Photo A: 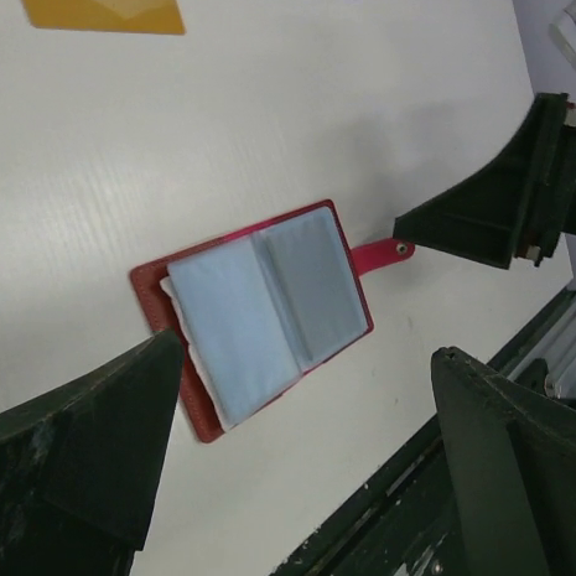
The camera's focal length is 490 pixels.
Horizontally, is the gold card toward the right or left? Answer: left
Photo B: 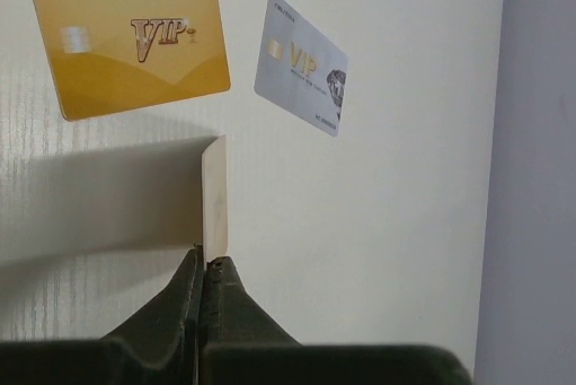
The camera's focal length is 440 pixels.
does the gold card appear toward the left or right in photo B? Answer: left
